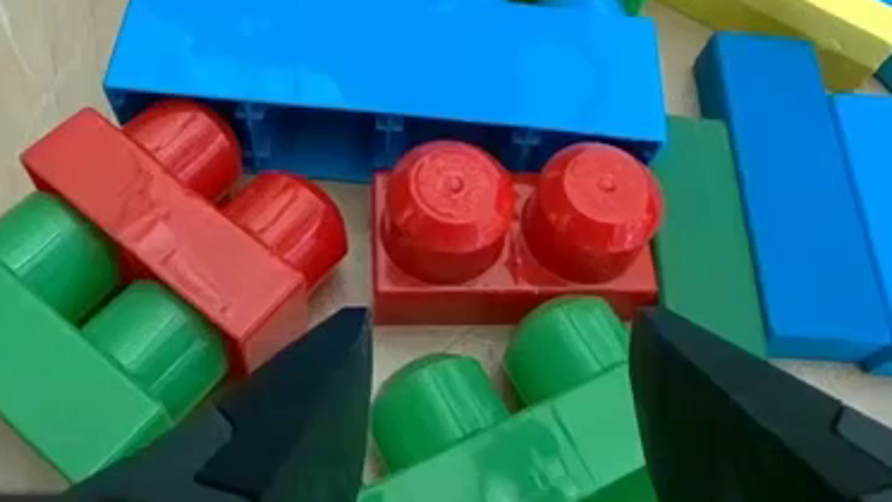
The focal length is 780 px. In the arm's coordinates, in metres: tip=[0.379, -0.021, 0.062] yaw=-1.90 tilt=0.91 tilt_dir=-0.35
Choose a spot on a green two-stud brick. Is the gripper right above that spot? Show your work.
Green two-stud brick: pixel (498, 460)
Where the gripper would land: (480, 419)
Offset right in the image ≈ 0.004 m
Offset up in the image ≈ -0.007 m
Image right, in the arm's axes = (cos(yaw), sin(yaw)) = (cos(-1.90), sin(-1.90)) = (-0.323, -0.946)
Image up, in the arm's axes = (-sin(yaw), cos(yaw)) = (0.946, -0.323)
Move = offset right × image right + offset up × image up = 0.004 × (-0.323, -0.946) + (-0.007) × (0.946, -0.323) = (-0.008, -0.002) m
Goal = tip + move = (0.379, -0.021) + (-0.008, -0.002) = (0.371, -0.023) m
Distance to move = √((-0.008)² + (-0.002)²) = 0.008 m
Lined up (within 0.02 m)? 0.008 < 0.02, so yes
